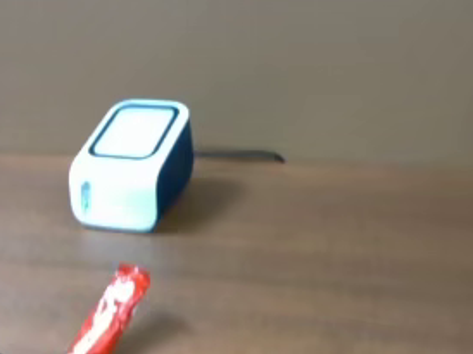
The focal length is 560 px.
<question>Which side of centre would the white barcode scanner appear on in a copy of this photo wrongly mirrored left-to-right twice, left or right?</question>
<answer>left</answer>
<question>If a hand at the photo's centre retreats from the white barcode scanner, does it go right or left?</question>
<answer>right</answer>
